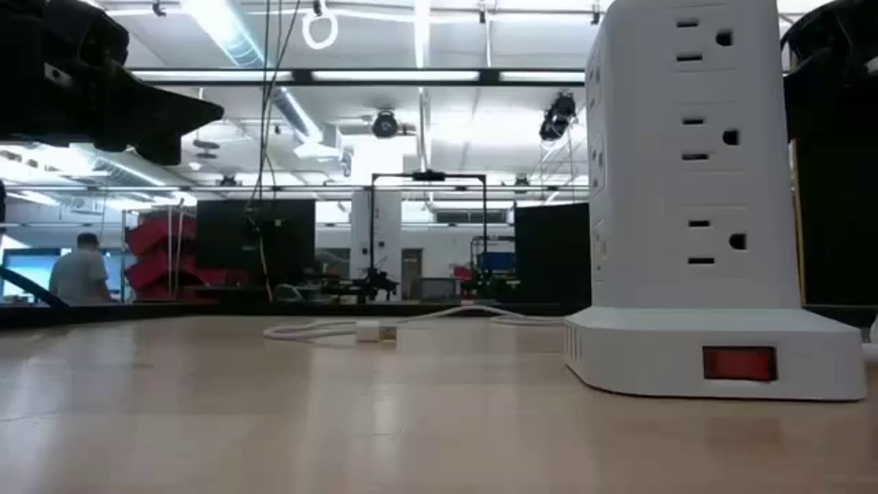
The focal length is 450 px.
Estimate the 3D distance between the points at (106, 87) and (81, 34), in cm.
5.4
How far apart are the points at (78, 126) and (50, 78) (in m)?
0.056
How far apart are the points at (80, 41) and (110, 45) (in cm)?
3.4
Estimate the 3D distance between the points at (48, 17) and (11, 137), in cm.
10.1
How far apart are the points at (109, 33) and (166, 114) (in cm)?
9.3
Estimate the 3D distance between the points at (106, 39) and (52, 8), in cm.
3.7
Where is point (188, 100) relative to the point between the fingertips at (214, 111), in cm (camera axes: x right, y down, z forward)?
-1.7, -0.6, -1.0
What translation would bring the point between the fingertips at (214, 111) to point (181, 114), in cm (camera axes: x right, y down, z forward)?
-2.1, 0.6, -1.2
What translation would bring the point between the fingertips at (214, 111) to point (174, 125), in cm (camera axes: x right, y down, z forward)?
-2.6, 1.5, -1.4
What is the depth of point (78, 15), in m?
0.351
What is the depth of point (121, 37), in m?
0.393
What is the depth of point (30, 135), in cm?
35.6
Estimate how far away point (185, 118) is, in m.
0.371
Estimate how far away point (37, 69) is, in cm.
28.6
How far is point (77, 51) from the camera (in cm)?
35.5
